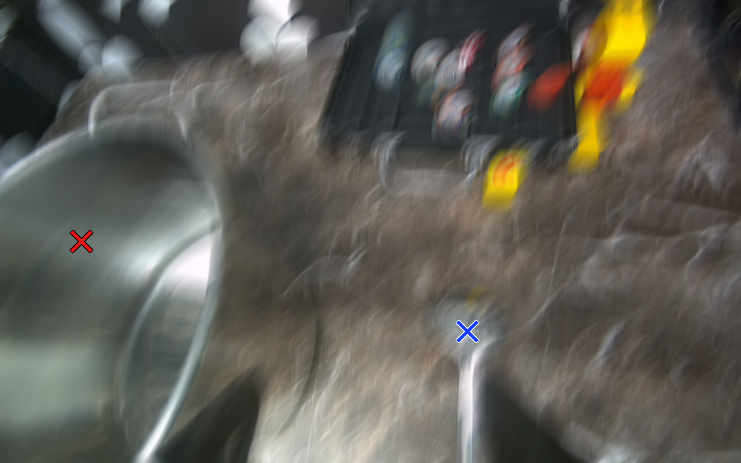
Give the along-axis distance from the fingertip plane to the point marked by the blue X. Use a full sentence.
Ignoring sideways offset, the point marked by the blue X is ahead of the fingertips along the tool axis by 9.7 cm.
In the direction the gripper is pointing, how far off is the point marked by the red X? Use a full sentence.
The forward offset of the point marked by the red X from the gripper's fingertips along the tool axis is 14.6 cm.
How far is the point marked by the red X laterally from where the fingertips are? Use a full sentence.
The lateral offset of the point marked by the red X from the gripper fingertips is 26.3 cm to the left.
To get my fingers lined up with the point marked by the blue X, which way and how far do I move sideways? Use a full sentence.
Centering the tool tip on the point marked by the blue X calls for a sideways translation of 8.1 cm to the right.
